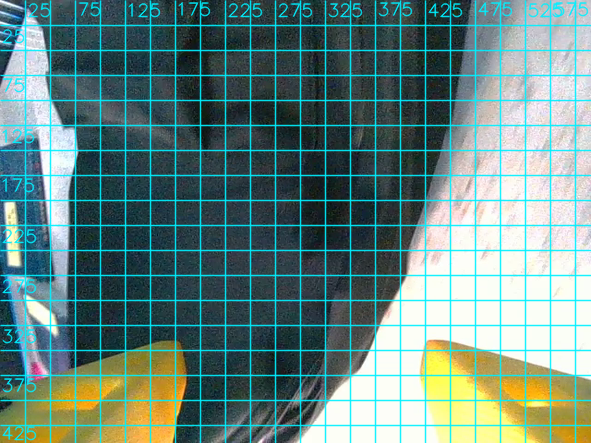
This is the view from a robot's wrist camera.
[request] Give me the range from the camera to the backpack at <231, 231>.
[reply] The backpack at <231, 231> has a depth from the camera of 199 mm.
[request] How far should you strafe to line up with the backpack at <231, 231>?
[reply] The left/right displacement of the backpack at <231, 231> relative to the tool tip is 38 mm to the left.
